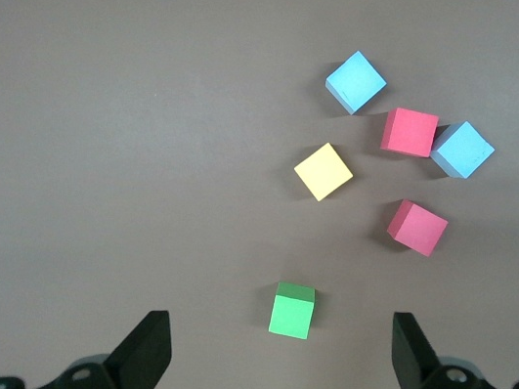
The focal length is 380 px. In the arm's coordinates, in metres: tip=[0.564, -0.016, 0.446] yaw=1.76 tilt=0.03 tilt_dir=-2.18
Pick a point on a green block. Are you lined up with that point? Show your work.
Green block: pixel (294, 302)
Going straight down, the gripper lands at: (304, 213)
Offset right in the image ≈ -0.016 m
Offset up in the image ≈ -0.128 m
Image right, in the arm's axes = (cos(yaw), sin(yaw)) = (cos(1.76), sin(1.76)) = (-0.188, 0.982)
Image up, in the arm's axes = (-sin(yaw), cos(yaw)) = (-0.982, -0.188)
Move = offset right × image right + offset up × image up = -0.016 × (-0.188, 0.982) + (-0.128) × (-0.982, -0.188) = (0.129, 0.008) m
New position = tip + move = (0.564, -0.016) + (0.129, 0.008) = (0.693, -0.008) m
Distance to move = √(0.129² + 0.008²) = 0.129 m
Lined up (within 0.02 m)? 0.129 ≥ 0.02, so no
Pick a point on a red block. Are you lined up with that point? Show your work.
Red block: pixel (410, 130)
Going straight down, the gripper lands at: (304, 213)
Offset right in the image ≈ 0.154 m
Offset up in the image ≈ 0.123 m
Image right, in the arm's axes = (cos(yaw), sin(yaw)) = (cos(1.76), sin(1.76)) = (-0.188, 0.982)
Image up, in the arm's axes = (-sin(yaw), cos(yaw)) = (-0.982, -0.188)
Move = offset right × image right + offset up × image up = 0.154 × (-0.188, 0.982) + 0.123 × (-0.982, -0.188) = (-0.150, 0.128) m
New position = tip + move = (0.564, -0.016) + (-0.150, 0.128) = (0.414, 0.112) m
Distance to move = √((-0.150)² + 0.128²) = 0.197 m
Lined up (within 0.02 m)? 0.197 ≥ 0.02, so no
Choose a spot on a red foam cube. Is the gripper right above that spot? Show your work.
Red foam cube: pixel (415, 228)
Going straight down, the gripper lands at: (304, 213)
Offset right in the image ≈ 0.163 m
Offset up in the image ≈ -0.018 m
Image right, in the arm's axes = (cos(yaw), sin(yaw)) = (cos(1.76), sin(1.76)) = (-0.188, 0.982)
Image up, in the arm's axes = (-sin(yaw), cos(yaw)) = (-0.982, -0.188)
Move = offset right × image right + offset up × image up = 0.163 × (-0.188, 0.982) + (-0.018) × (-0.982, -0.188) = (-0.013, 0.163) m
New position = tip + move = (0.564, -0.016) + (-0.013, 0.163) = (0.551, 0.147) m
Distance to move = √((-0.013)² + 0.163²) = 0.164 m
Lined up (within 0.02 m)? 0.164 ≥ 0.02, so no
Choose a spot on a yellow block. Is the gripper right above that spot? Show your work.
Yellow block: pixel (323, 172)
Going straight down, the gripper lands at: (304, 213)
Offset right in the image ≈ 0.029 m
Offset up in the image ≈ 0.067 m
Image right, in the arm's axes = (cos(yaw), sin(yaw)) = (cos(1.76), sin(1.76)) = (-0.188, 0.982)
Image up, in the arm's axes = (-sin(yaw), cos(yaw)) = (-0.982, -0.188)
Move = offset right × image right + offset up × image up = 0.029 × (-0.188, 0.982) + 0.067 × (-0.982, -0.188) = (-0.071, 0.016) m
New position = tip + move = (0.564, -0.016) + (-0.071, 0.016) = (0.493, 0.000) m
Distance to move = √((-0.071)² + 0.016²) = 0.073 m
Lined up (within 0.02 m)? 0.073 ≥ 0.02, so no
